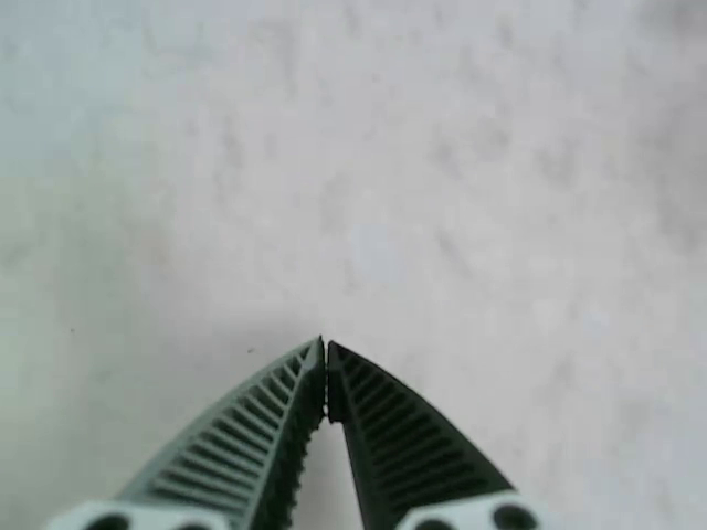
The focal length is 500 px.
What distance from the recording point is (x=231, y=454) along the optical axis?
0.293 feet

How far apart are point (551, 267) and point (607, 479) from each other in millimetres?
55

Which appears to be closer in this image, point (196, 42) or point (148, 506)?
point (148, 506)

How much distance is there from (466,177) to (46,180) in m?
0.136

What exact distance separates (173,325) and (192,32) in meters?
0.096

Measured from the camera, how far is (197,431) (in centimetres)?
9.2

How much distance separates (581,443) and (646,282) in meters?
0.045

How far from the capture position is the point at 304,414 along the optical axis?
0.351 feet

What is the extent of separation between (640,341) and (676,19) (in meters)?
0.093

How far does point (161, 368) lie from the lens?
14.8 cm

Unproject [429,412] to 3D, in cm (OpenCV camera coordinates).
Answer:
(1.5, 2.9, 9.9)

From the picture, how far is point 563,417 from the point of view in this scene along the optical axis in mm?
130

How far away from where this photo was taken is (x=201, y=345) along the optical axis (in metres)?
0.148

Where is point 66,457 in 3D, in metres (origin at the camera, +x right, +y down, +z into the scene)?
(-0.085, 0.057, 0.149)

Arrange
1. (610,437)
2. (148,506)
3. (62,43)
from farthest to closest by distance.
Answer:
(62,43)
(610,437)
(148,506)

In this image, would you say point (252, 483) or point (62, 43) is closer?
point (252, 483)

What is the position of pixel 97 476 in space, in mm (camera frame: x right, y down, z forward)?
(-75, 62, 147)

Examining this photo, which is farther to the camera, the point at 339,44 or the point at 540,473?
the point at 339,44

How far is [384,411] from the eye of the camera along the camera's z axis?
0.102m

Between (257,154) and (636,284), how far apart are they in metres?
0.114

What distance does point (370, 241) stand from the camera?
145 millimetres

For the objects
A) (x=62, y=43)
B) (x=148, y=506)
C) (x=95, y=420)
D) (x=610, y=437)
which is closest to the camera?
(x=148, y=506)

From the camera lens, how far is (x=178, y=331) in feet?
0.490
